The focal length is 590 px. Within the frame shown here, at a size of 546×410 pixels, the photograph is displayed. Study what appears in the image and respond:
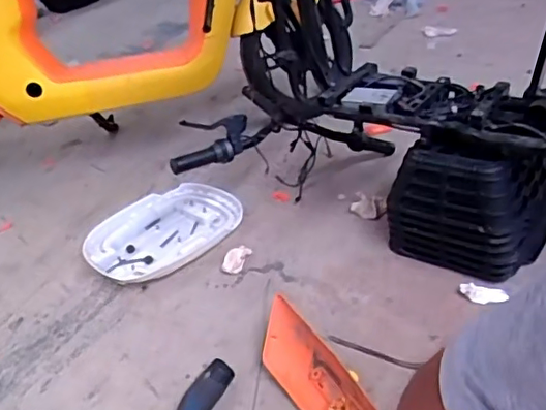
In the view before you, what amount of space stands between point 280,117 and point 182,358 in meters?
0.642

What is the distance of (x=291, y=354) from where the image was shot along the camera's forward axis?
1008 millimetres

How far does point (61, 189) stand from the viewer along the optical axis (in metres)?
1.650

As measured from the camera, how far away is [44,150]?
6.457 feet

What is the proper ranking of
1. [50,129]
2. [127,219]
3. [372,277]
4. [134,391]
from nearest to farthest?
[134,391] → [372,277] → [127,219] → [50,129]

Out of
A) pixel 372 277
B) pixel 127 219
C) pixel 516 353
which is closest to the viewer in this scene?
pixel 516 353

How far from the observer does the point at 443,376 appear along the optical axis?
1.178 feet

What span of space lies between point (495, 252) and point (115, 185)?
0.999 m

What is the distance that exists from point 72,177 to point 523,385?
1.573 m

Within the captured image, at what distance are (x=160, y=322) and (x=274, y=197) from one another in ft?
1.496

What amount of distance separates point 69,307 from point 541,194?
38.54 inches

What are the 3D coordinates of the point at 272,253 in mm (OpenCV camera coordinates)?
(-1, 106, 1287)

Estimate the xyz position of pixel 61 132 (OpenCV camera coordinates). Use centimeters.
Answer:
(-69.3, -23.7, 193.5)

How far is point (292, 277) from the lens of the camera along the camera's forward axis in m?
1.211

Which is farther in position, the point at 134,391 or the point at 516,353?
the point at 134,391

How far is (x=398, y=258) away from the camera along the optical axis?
4.038 feet

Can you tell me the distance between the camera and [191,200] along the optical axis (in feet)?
4.833

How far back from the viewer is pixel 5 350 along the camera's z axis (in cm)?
115.7

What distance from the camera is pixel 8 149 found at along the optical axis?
1937 mm

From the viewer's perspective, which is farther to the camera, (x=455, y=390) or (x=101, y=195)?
(x=101, y=195)

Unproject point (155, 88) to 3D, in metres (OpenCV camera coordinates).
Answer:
(-0.325, -0.324, 1.634)

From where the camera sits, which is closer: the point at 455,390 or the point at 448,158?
the point at 455,390

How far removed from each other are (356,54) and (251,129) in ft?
2.045
